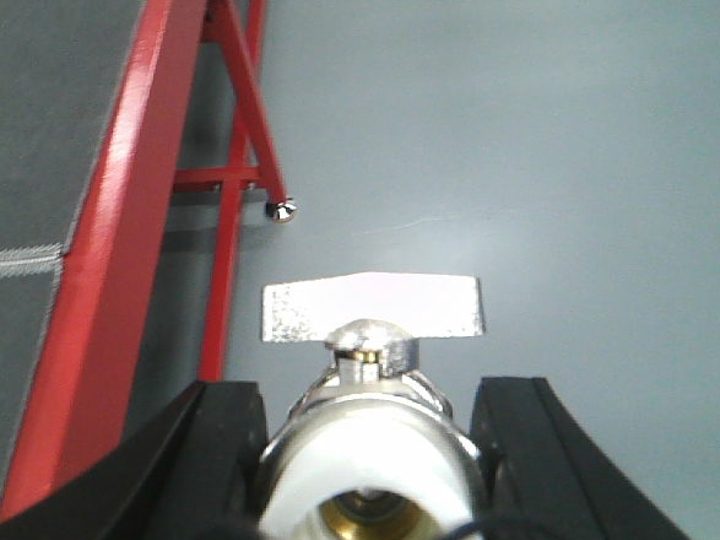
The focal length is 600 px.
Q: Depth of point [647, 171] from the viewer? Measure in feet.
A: 5 ft
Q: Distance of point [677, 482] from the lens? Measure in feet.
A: 4 ft
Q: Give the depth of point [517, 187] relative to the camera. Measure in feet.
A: 5 ft
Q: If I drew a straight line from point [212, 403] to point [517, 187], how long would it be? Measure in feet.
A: 5 ft
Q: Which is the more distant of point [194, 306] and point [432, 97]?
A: Point [432, 97]
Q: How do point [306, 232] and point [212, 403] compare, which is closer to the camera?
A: Point [212, 403]
